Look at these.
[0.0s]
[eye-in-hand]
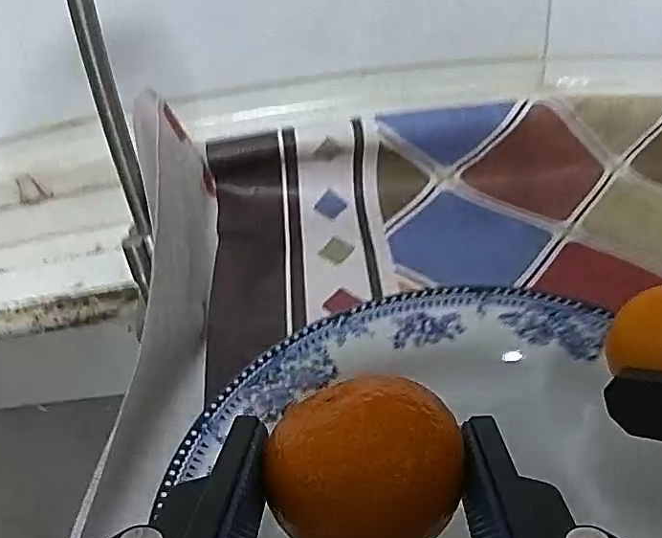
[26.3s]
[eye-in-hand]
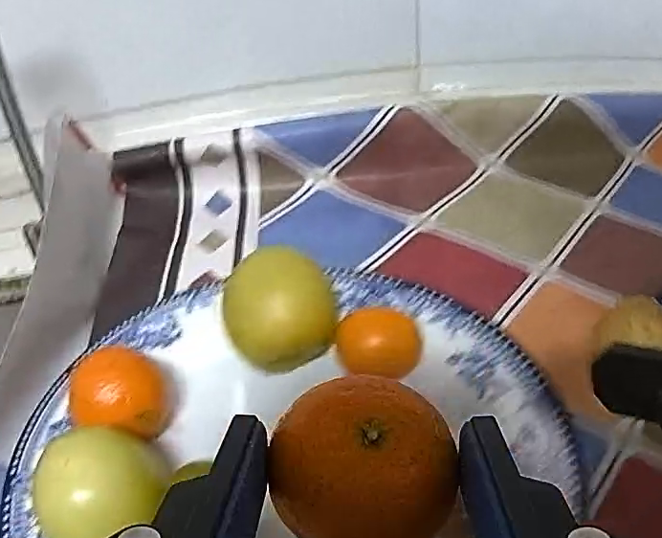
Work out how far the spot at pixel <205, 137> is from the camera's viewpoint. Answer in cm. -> 34.4
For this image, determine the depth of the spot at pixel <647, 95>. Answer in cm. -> 36.1
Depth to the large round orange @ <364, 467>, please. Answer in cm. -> 11.0
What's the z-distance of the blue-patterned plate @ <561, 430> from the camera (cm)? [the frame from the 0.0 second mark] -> 19.8
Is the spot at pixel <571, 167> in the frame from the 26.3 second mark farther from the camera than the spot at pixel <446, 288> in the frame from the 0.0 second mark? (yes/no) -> Yes
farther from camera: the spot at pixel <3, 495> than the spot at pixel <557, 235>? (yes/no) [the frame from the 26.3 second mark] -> No
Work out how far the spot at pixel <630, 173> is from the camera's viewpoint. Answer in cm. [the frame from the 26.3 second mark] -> 36.0
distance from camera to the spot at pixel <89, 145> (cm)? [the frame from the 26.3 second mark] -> 31.8
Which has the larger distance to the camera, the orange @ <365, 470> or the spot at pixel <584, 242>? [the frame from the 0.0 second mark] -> spot at pixel <584, 242>
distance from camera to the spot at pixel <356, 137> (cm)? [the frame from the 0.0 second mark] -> 29.6
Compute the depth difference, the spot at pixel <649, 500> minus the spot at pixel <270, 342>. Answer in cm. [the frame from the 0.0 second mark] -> -7.6
